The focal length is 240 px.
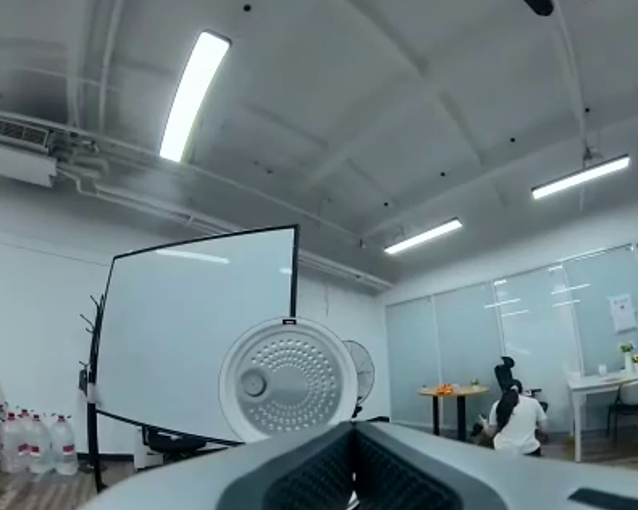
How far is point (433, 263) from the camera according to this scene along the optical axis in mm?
4239

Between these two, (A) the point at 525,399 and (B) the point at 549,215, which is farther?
(B) the point at 549,215

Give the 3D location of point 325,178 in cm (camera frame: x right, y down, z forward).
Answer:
(8.4, -114.3, 363.7)

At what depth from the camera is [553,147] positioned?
7.221ft

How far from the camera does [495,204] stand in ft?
11.47

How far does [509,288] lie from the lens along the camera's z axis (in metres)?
3.01

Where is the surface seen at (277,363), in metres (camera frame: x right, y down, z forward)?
(-0.086, 0.210, 0.442)

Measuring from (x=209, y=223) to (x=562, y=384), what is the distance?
4.97 meters

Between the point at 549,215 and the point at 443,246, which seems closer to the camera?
the point at 549,215

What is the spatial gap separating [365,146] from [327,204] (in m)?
1.30

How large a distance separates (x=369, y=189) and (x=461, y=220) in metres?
1.80

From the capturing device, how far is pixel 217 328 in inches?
36.70

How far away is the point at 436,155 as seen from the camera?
308.1cm

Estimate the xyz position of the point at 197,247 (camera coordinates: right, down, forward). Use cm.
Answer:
(-57.7, -4.8, 113.2)

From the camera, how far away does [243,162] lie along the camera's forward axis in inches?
131.18

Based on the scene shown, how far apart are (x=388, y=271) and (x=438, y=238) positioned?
1262mm

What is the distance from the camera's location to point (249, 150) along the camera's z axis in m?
3.17

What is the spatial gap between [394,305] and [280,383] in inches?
180.03

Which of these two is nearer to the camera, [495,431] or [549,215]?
[495,431]

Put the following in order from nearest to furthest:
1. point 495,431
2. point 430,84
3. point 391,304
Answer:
1. point 495,431
2. point 430,84
3. point 391,304

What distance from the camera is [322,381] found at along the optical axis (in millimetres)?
424

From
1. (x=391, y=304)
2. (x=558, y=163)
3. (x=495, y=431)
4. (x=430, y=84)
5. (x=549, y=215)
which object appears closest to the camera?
(x=495, y=431)

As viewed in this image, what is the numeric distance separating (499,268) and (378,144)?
261.7cm
